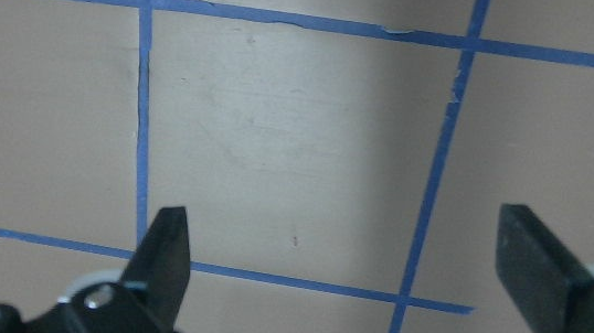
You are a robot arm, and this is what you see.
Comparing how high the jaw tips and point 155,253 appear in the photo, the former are higher.
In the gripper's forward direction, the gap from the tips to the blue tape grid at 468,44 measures 224 mm.
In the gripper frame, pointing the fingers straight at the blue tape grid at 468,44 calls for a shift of 101 mm right and 29 mm up.
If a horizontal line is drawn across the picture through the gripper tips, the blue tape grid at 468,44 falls above it.
